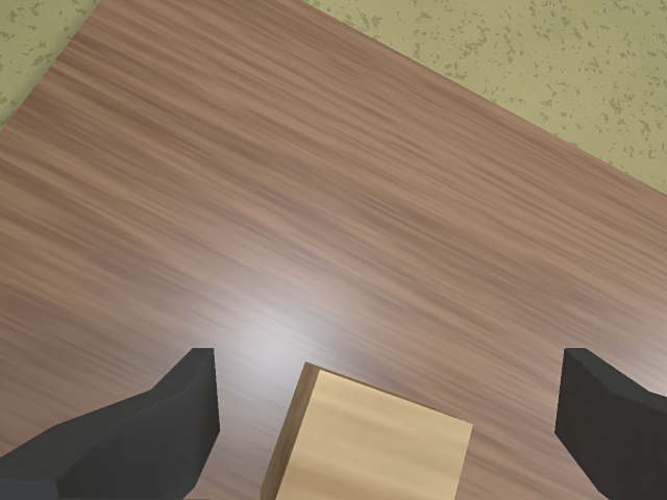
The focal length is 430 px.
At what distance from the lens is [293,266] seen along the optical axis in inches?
5.13

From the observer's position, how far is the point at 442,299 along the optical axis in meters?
0.135

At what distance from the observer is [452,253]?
139 millimetres

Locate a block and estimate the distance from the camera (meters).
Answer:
(363, 445), 0.089 meters

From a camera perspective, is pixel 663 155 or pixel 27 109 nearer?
pixel 27 109

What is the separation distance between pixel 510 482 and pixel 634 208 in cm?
10.2

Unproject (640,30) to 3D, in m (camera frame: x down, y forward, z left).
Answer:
(-0.088, 0.173, -0.123)

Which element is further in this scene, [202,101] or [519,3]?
[519,3]

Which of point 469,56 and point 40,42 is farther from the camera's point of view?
point 469,56

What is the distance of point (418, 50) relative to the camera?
0.510ft

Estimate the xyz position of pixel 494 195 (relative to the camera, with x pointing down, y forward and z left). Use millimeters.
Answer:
(-18, 146, -54)

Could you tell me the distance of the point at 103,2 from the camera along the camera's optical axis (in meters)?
0.138

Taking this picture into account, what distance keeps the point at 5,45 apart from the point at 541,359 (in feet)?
0.632

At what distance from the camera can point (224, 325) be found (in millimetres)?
124

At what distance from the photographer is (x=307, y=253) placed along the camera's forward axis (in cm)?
13.2

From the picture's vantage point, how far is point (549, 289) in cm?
14.2

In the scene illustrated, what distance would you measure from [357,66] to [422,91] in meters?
0.024

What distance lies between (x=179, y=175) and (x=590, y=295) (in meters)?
0.137
